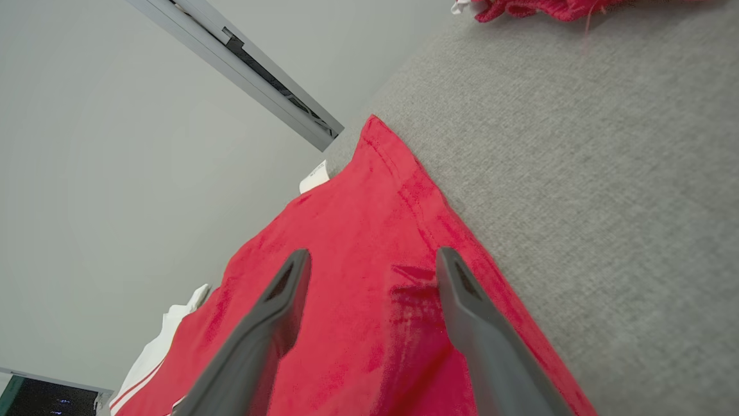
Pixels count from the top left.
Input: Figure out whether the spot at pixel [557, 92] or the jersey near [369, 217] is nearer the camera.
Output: spot at pixel [557, 92]
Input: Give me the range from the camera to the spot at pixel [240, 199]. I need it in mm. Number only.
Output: 667
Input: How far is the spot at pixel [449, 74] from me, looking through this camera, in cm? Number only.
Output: 22.5
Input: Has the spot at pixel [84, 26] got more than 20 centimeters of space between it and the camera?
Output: Yes.
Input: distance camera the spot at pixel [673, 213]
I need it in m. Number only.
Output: 0.090
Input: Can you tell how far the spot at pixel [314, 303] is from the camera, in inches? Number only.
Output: 6.9
